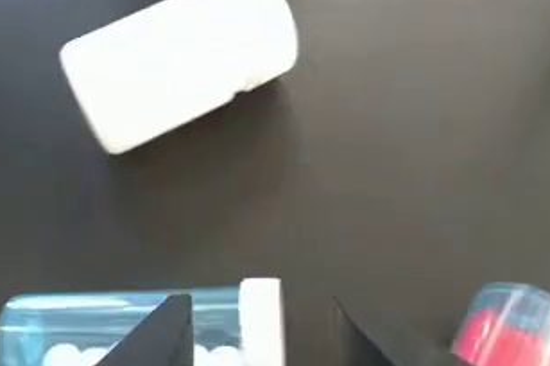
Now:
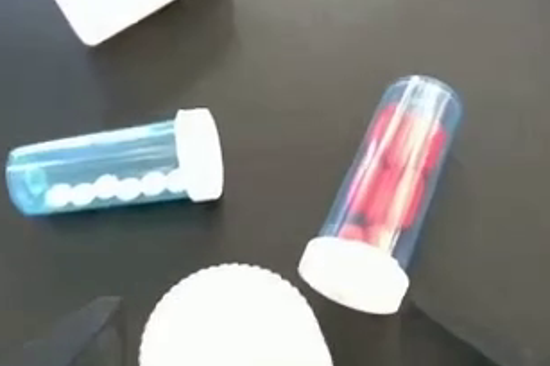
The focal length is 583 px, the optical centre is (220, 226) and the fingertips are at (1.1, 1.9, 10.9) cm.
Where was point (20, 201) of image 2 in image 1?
out of view
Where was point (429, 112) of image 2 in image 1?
[541, 333]
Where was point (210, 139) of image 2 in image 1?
[272, 313]
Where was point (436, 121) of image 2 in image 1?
out of view
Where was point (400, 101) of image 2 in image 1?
[501, 313]
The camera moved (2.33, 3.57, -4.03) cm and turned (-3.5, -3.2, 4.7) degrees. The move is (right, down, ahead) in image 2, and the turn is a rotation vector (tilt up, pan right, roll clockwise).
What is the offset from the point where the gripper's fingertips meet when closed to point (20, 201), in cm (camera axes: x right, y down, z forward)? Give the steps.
Match in image 1: out of view, so can't triangulate
Depth ≈ 17.9 cm
Right of the camera = (x - centre x) * depth / focal length = (20 - 220) * 17.9 / 583 = -6.1 cm
Down from the camera = (y - centre y) * depth / focal length = (201 - 226) * 17.9 / 583 = -0.8 cm
From the fingertips = (right, down, depth) - fingertips = (-6.1, -0.8, 17.9) - (1.1, 1.9, 10.9) = (-7.2, -2.7, 7.0) cm
Between the fingers? no
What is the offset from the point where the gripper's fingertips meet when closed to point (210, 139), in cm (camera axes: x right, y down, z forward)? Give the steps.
Match in image 1: (272, 313)
Lens distortion: small
Without the rotation = (272, 313) rotated by (3.5, 3.2, -4.7) degrees = (310, 272)
Disparity in y = 272 - 139 = 133 px
Pixels from centre = 272 - 226 = 46 px
Depth = (focal length * move down - pixels from centre * move ahead) / disparity = (583 * 3.57 - 46 * (-4.03)) / 133 = (2081.31 - (-185.38)) / 133 = 2266.69 / 133 = 17.0 cm
Right of the camera = (x - centre x) * depth / focal length = (210 - 220) * 17.0 / 583 = -0.3 cm
Down from the camera = (y - centre y) * depth / focal length = (139 - 226) * 17.0 / 583 = -2.5 cm
From the fingertips = (right, down, depth) - fingertips = (-0.3, -2.5, 17.0) - (1.1, 1.9, 10.9) = (-1.4, -4.4, 6.1) cm
Between the fingers? no
